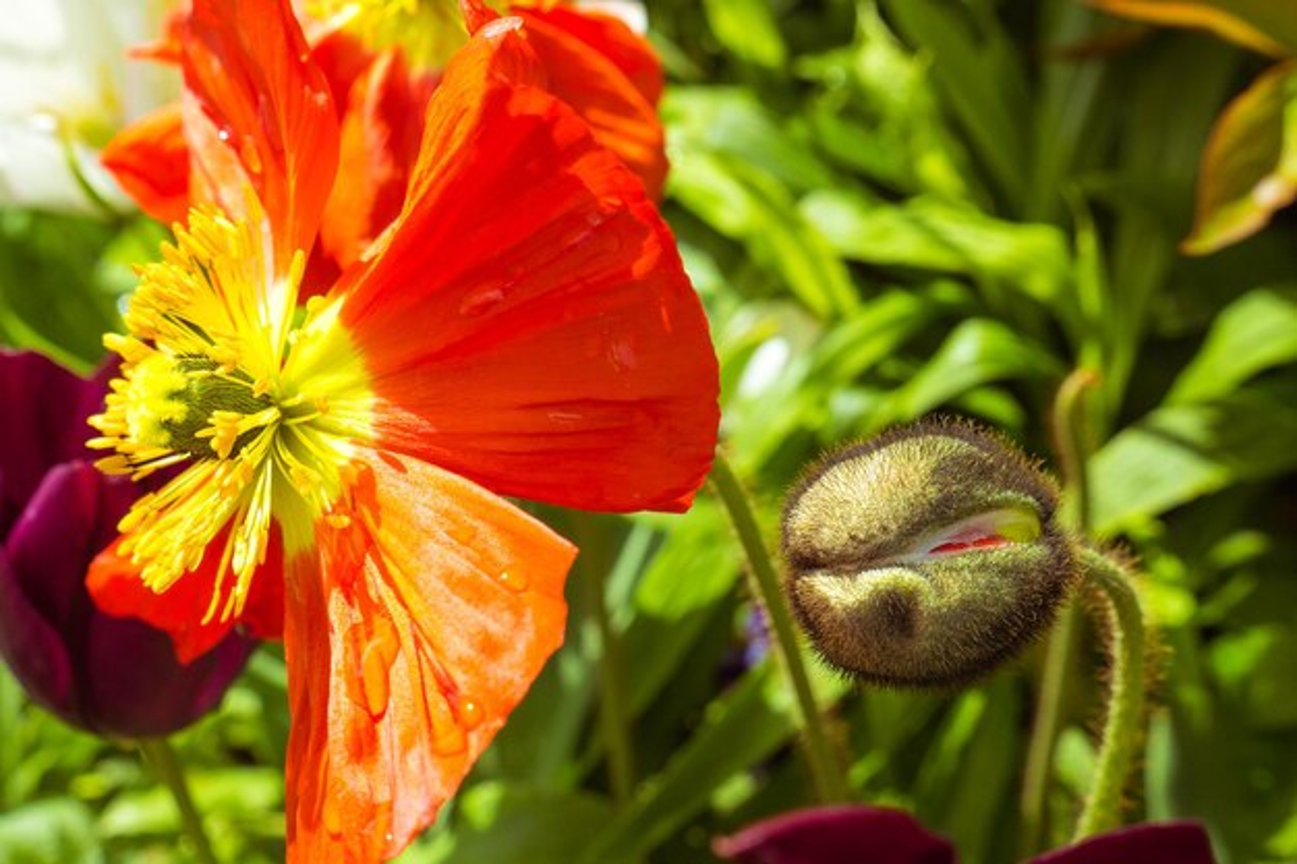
the stem with hairs located at (782, 632) depth from viewpoint ... 248 mm
d(the red petal located at (533, 305), the green stem located at (1065, 622)) ... 74 mm
depth at the green stem located at (1065, 622) ... 268 mm
additional distance the green leaf located at (943, 239) beyond the surface at (875, 657) ... 137 mm
more distant of the red petal located at (533, 305) / the surface at (997, 139) ... the surface at (997, 139)
lens-to-surface at (5, 568) distance ... 251 mm
estimated depth of the surface at (1200, 280) ... 375 mm
